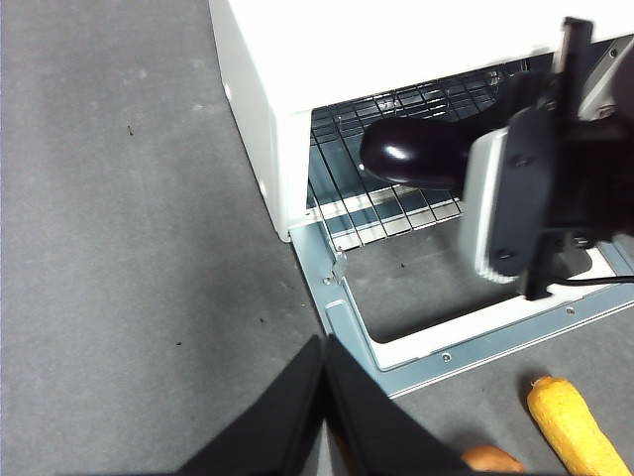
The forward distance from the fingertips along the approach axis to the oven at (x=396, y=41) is 0.209 m.
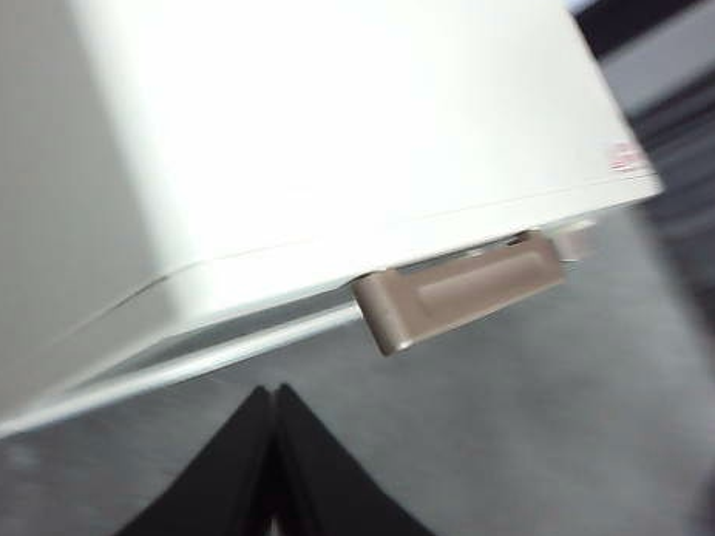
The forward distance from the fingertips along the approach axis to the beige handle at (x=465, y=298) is 0.130 m.
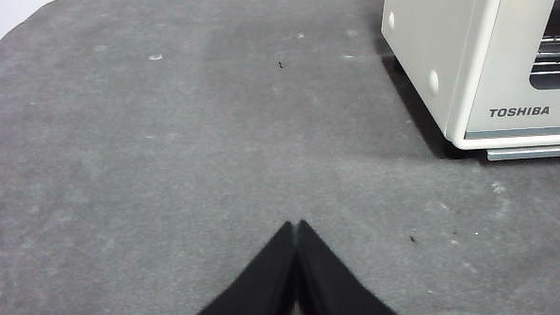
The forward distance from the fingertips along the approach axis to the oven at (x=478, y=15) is 0.156 m.
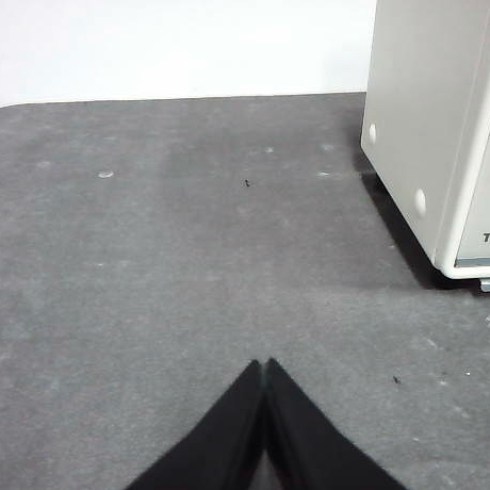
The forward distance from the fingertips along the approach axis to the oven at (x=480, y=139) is 0.153 m.
